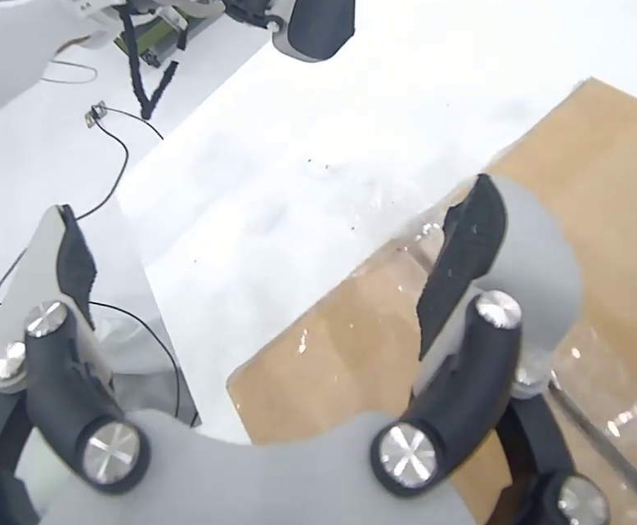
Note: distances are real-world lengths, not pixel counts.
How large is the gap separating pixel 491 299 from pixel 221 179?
1.384ft

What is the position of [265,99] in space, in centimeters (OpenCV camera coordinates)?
(-7.0, -20.4, 46.1)

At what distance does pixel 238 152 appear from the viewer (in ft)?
1.50

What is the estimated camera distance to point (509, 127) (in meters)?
0.35

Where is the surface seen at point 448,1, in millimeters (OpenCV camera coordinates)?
(148, -291, 400)

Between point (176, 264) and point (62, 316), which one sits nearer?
point (62, 316)

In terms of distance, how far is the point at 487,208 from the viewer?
0.09 m

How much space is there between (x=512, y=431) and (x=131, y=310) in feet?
4.12

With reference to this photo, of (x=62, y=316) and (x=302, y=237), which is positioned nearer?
(x=62, y=316)

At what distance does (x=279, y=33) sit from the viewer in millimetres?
207

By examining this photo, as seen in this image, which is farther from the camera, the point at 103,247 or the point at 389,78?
the point at 103,247

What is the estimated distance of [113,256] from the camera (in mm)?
1283

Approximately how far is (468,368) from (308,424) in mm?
141

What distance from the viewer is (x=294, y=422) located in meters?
0.20

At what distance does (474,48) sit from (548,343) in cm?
39.5

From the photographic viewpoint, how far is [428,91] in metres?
0.39

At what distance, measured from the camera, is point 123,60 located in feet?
5.29

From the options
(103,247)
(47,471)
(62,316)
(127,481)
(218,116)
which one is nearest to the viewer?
(127,481)

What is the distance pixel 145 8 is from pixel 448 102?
293 millimetres

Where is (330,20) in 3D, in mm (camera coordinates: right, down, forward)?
(7, -143, 210)

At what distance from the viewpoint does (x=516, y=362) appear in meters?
0.07

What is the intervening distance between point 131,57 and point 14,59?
9.0 centimetres

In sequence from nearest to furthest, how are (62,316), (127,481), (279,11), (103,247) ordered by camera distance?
(127,481), (62,316), (279,11), (103,247)
